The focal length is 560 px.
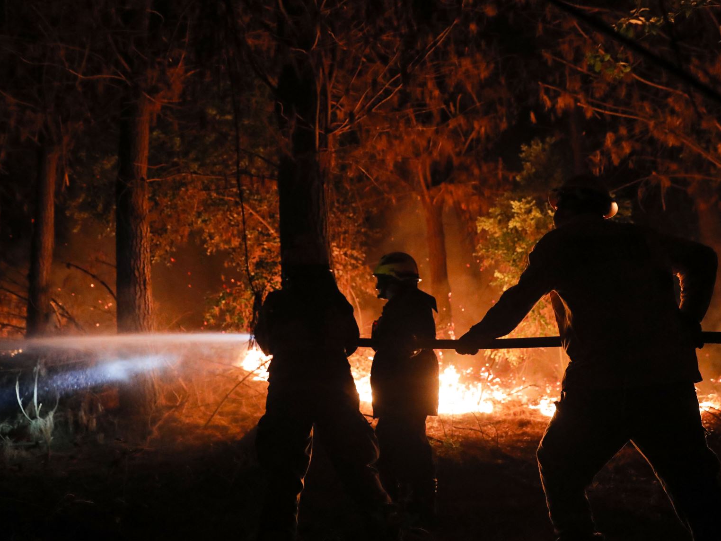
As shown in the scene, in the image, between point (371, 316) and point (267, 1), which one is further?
point (371, 316)

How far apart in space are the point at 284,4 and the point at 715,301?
15324mm

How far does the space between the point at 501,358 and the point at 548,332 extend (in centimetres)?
123

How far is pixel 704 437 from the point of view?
2.65 metres

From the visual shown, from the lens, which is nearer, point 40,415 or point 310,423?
point 310,423

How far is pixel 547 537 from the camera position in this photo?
3995mm

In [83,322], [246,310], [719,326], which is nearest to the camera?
[246,310]

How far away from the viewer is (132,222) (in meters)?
8.87

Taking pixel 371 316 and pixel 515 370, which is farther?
pixel 371 316

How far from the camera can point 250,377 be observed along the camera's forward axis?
9.36m

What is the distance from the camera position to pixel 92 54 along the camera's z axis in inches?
304

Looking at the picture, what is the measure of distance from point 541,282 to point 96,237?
2177cm

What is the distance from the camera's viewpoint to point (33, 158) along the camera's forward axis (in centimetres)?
1730

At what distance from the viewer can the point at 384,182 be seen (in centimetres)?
1577

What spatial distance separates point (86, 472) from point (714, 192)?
16703mm

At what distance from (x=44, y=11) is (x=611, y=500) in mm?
9435

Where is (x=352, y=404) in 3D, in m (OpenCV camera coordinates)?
(-0.05, 0.86, 3.62)

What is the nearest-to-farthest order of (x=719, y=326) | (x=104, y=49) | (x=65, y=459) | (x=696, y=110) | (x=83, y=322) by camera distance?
1. (x=696, y=110)
2. (x=65, y=459)
3. (x=104, y=49)
4. (x=719, y=326)
5. (x=83, y=322)

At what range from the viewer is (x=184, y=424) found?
763cm

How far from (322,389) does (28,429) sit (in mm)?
5641

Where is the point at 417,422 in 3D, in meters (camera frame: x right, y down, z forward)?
(0.44, 1.18, 4.37)

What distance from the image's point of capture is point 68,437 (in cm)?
706

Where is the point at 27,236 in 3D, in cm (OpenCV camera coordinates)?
(-1226, -124, 2060)
